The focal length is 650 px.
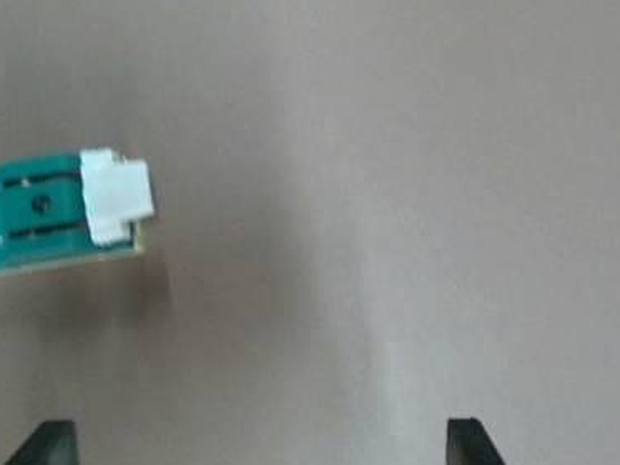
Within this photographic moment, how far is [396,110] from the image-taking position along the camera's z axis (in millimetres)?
319

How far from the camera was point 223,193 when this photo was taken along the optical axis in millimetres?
313

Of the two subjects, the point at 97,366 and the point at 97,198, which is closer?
the point at 97,198

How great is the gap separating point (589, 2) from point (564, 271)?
0.458ft

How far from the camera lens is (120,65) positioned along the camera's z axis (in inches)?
12.41

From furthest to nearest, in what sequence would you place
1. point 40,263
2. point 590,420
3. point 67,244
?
point 590,420 > point 40,263 > point 67,244

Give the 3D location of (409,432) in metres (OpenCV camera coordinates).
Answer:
(0.047, 0.095, 0.308)

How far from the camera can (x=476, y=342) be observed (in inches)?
12.29

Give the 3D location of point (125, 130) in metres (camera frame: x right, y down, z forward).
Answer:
(-0.091, -0.050, 0.313)

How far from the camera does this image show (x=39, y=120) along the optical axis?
0.311 m

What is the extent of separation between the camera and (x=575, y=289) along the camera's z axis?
31.6 centimetres

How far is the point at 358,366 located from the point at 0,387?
0.554ft

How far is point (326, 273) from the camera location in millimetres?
312

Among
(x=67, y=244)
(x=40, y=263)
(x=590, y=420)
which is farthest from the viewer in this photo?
(x=590, y=420)

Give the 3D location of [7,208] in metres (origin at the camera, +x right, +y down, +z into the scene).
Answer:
(-0.125, -0.010, 0.263)

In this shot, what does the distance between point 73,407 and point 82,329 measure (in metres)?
0.036

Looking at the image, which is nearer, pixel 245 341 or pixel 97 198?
pixel 97 198

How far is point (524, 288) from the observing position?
0.315 metres

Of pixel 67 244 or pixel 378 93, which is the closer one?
pixel 67 244

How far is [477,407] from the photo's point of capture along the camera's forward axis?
31.0 cm

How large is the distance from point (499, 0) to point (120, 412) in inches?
10.89

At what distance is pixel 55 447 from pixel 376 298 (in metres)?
0.194

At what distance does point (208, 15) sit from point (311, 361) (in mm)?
178
